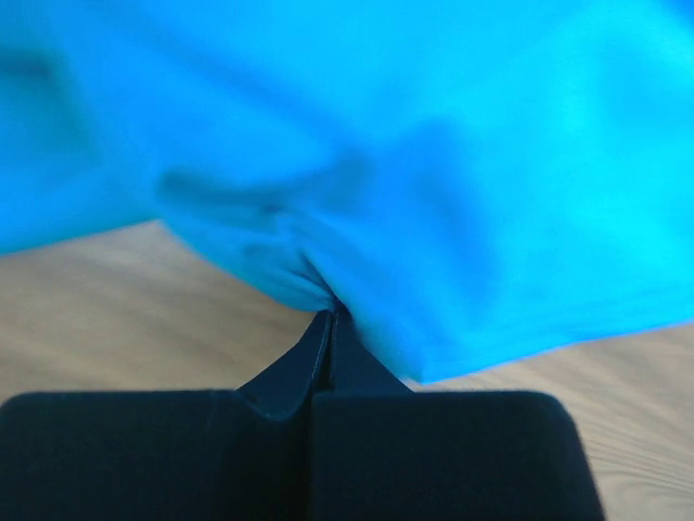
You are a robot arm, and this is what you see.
What depth does the camera see the point at [558, 40] at?
A: 6.6 cm
B: 14.0 cm
C: 63.9 cm
D: 29.9 cm
Answer: B
How far into the scene is the point at [56, 360], counting from the camera?
A: 15.2 cm
B: 3.2 cm
C: 33.0 cm
D: 7.0 cm
Answer: A
Say the depth of the point at [648, 272].
A: 79.6 cm
B: 37.3 cm
C: 17.5 cm
D: 169.8 cm
Answer: C
Checking: how far is the point at [286, 211] from my camera right now?
A: 7.8 cm
B: 14.4 cm
Answer: B
Find the distance between the point at [435, 274] and the camera.
A: 4.4 cm
B: 8.4 cm
C: 2.3 cm
D: 15.9 cm
Answer: D
Estimate the camera's range to the point at [174, 291].
A: 15.0 cm
B: 31.3 cm
C: 65.5 cm
Answer: A
